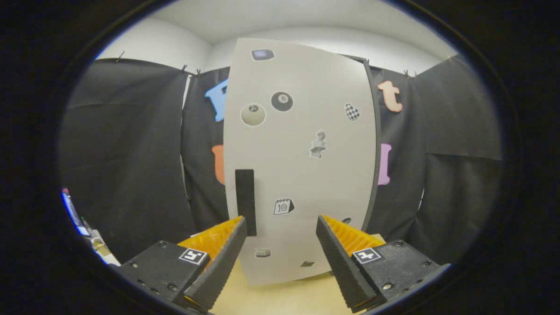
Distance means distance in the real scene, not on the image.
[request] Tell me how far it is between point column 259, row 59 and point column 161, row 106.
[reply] 1173 mm
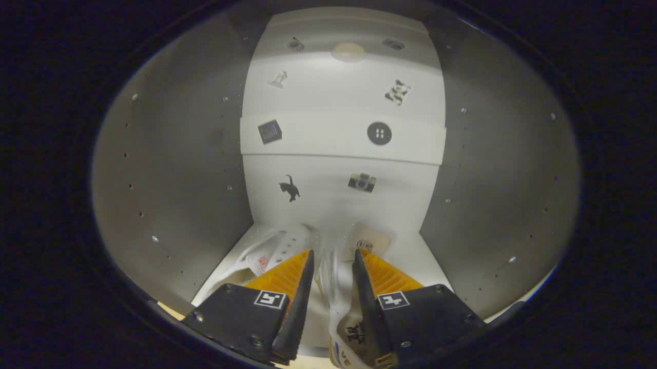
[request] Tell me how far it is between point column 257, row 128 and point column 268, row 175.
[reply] 96 mm
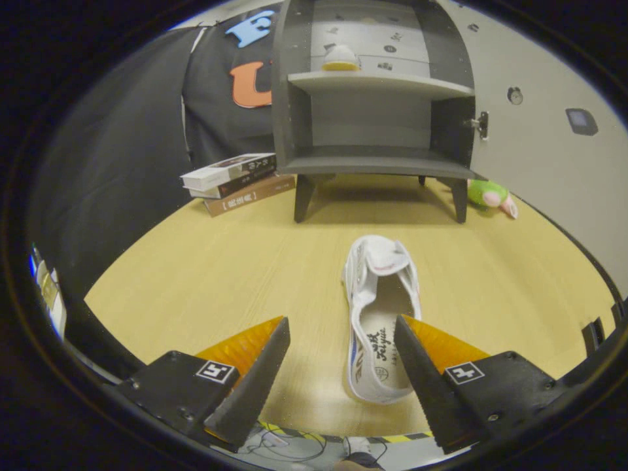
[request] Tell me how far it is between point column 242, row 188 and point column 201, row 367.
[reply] 239 mm
